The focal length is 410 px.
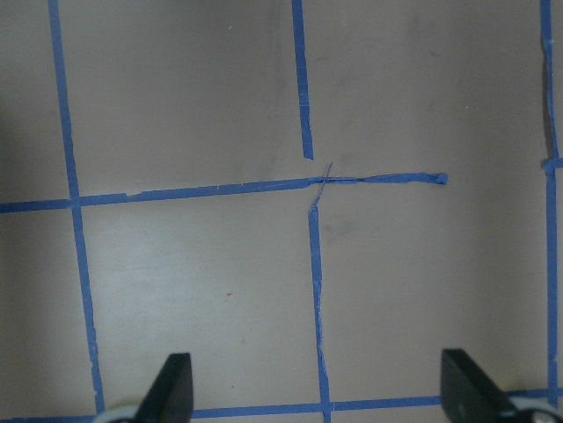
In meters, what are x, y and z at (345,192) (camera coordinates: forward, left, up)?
(0.409, -0.063, 0.021)

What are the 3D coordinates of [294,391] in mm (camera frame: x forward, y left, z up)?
(428, -12, -187)

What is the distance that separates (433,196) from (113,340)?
362 millimetres

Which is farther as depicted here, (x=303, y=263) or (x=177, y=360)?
(x=303, y=263)

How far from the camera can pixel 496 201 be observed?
405 mm

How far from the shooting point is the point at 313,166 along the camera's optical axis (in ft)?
1.337

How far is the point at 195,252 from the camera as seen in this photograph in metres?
0.419

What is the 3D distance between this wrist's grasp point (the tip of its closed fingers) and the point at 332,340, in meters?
0.275

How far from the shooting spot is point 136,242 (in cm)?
42.0

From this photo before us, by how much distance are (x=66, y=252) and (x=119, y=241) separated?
5.7cm

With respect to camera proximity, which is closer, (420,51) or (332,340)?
(420,51)

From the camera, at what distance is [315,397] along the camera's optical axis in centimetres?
42.8

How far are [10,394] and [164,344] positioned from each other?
0.594 ft

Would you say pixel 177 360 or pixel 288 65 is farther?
pixel 288 65

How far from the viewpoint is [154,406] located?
0.365 ft

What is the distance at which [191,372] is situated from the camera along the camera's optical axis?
14.7 cm

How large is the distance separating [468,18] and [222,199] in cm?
29.6

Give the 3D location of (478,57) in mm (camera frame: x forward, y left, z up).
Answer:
(394, -189, 150)

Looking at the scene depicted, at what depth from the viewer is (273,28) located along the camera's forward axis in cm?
39.7

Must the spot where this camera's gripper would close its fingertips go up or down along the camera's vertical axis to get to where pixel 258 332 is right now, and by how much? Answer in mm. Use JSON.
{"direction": "down", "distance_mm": 66}

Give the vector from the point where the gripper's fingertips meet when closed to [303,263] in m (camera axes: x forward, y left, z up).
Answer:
(0.256, -0.009, 0.007)

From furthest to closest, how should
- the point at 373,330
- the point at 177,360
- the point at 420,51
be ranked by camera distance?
the point at 373,330 > the point at 420,51 > the point at 177,360

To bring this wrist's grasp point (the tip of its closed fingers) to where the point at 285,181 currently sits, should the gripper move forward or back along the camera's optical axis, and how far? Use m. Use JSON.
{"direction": "forward", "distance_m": 0.249}

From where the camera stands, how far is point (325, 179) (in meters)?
0.408

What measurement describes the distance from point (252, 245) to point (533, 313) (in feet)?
0.962

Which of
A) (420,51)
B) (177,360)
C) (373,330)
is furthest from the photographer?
(373,330)

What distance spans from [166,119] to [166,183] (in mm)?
64
